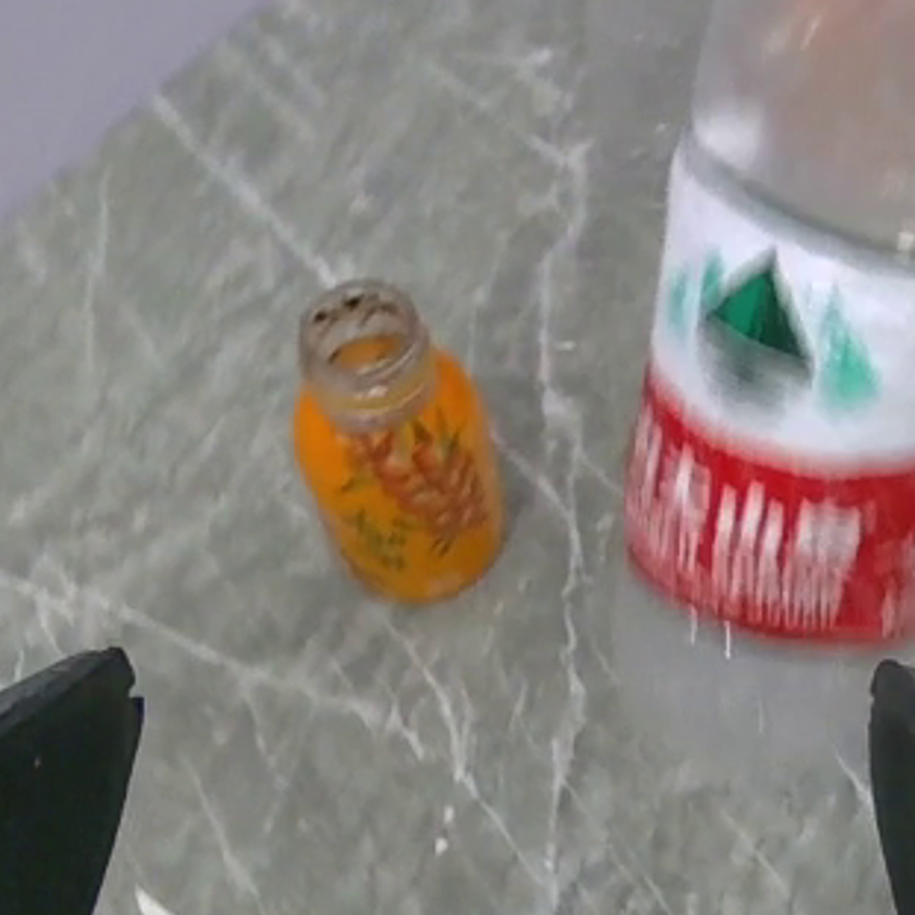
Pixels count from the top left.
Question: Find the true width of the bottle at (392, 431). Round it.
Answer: 6cm.

